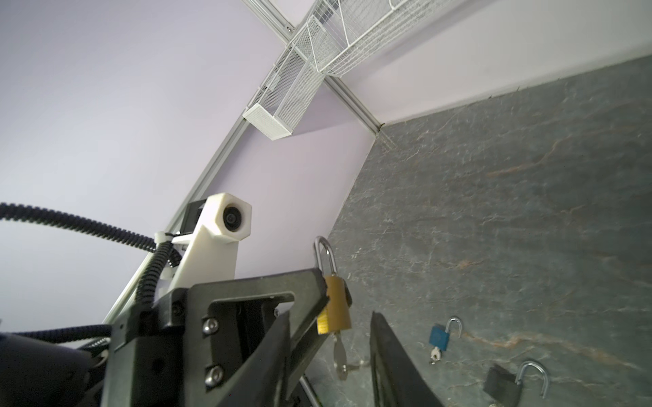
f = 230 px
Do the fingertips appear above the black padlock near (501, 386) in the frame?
Yes.
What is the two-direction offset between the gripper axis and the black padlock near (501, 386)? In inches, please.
The gripper should go 8.3 inches right and 9.0 inches down.
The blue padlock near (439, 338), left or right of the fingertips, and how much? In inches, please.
Should be 6.7 inches right.
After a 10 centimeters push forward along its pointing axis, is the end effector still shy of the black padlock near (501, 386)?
no
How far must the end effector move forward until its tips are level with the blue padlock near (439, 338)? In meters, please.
0.157 meters or so.
